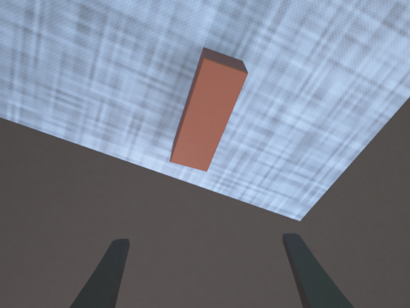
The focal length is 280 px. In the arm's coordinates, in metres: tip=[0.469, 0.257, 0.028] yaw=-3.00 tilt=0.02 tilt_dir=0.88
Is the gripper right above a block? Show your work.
Block: pixel (208, 108)
Spot straight below the gripper: (205, 132)
Error right in the image: about 0.002 m
Error up in the image: about 0.017 m
Image right, in the arm's axes = (cos(yaw), sin(yaw)) = (cos(-3.00), sin(-3.00)) = (-0.990, -0.141)
Image up, in the arm's axes = (-sin(yaw), cos(yaw)) = (0.141, -0.990)
Move = error right * image right + error up * image up = 0.002 * (-0.990, -0.141) + 0.017 * (0.141, -0.990) = (0.000, -0.017) m
Goal = tip + move = (0.469, 0.257) + (0.000, -0.017) = (0.469, 0.240) m
Length of the move = sqrt(0.000^2 + (-0.017)^2) = 0.017 m
Lined up (within 0.02 m)? 0.017 < 0.02, so yes
